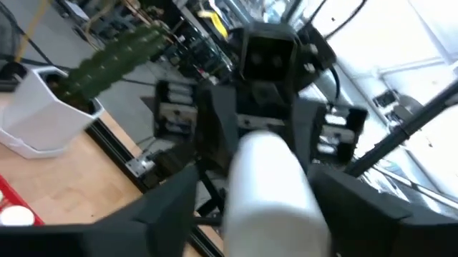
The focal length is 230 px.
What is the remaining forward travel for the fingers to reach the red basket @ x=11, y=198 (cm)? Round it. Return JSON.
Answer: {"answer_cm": 17}
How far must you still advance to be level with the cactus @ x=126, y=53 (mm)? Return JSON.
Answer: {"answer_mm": 360}
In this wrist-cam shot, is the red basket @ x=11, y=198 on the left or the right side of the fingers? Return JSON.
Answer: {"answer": "left"}
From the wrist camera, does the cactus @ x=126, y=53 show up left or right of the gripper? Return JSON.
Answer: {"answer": "left"}
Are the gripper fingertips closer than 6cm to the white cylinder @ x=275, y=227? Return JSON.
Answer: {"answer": true}
